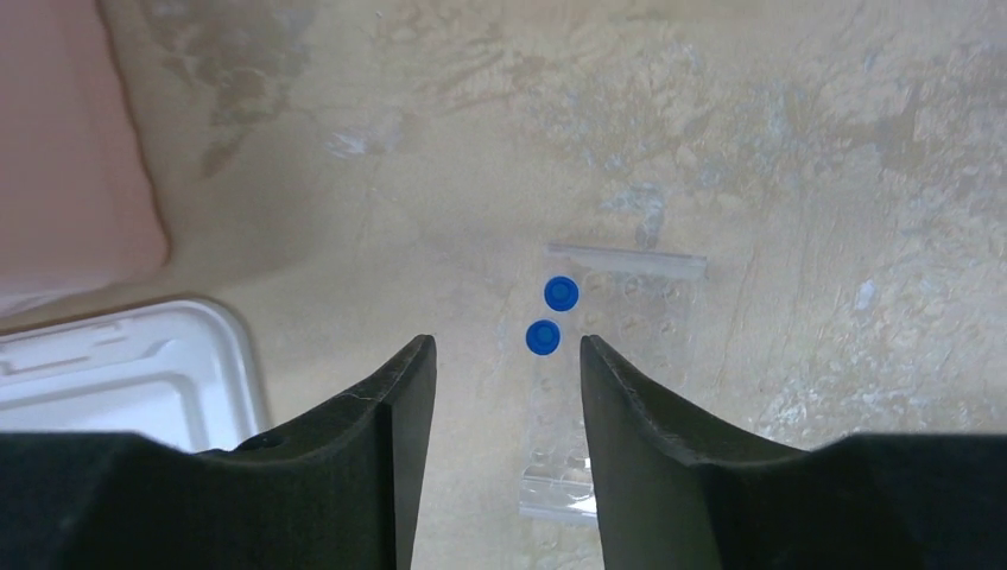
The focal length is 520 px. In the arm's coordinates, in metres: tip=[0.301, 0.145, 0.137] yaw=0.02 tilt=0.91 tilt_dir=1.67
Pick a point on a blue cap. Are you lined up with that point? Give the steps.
Blue cap: at (543, 331)
Where the gripper would land, going straight down: (535, 324)
Gap right in the picture: about 0.004 m
Gap up in the picture: about -0.004 m
Picture right, in the arm's axes = (cos(yaw), sin(yaw)) = (cos(0.02), sin(0.02)) = (1.000, 0.020)
Picture up, in the arm's axes = (-sin(yaw), cos(yaw)) = (-0.020, 1.000)
Move = gap right * picture right + gap up * picture up = 0.004 * (1.000, 0.020) + (-0.004) * (-0.020, 1.000) = (0.004, -0.004) m
Goal = tip + move = (0.301, 0.145) + (0.004, -0.004) = (0.305, 0.141) m
Distance to move = sqrt(0.004^2 + (-0.004)^2) = 0.006 m
Lined up (within 0.02 m)? 0.006 < 0.02, so yes
